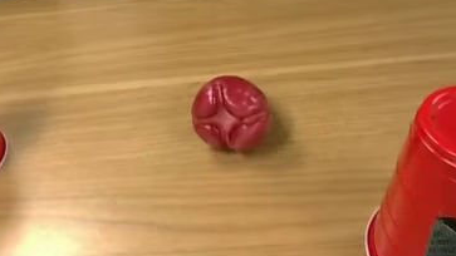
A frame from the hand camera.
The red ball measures 2.4 inches across.
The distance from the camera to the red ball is 15.0 inches.
